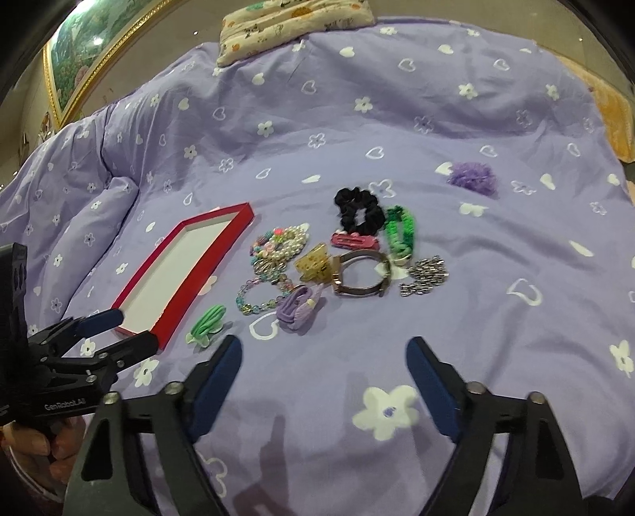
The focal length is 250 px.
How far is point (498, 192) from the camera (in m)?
0.28
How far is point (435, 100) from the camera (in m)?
0.38
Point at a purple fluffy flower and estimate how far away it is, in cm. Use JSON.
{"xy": [472, 176], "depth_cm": 28.6}
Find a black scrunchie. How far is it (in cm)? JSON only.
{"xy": [357, 210], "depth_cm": 31.8}
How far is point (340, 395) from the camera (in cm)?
15.6
